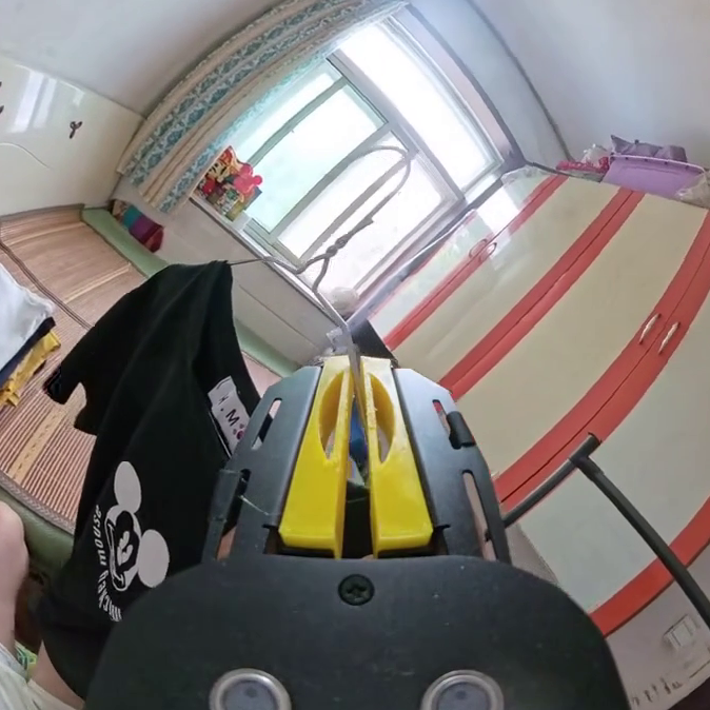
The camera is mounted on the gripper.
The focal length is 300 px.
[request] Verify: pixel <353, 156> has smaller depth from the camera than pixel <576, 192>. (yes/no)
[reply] No.
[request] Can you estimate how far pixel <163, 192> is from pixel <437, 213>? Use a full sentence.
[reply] The distance of pixel <437, 213> from pixel <163, 192> is about 7.7ft.
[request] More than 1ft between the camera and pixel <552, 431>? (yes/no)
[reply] Yes.
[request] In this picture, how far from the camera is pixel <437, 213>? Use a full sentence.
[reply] The scene depth at pixel <437, 213> is 8.5ft.
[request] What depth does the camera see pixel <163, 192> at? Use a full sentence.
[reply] From where the picture was taken, pixel <163, 192> is about 5.6ft away.
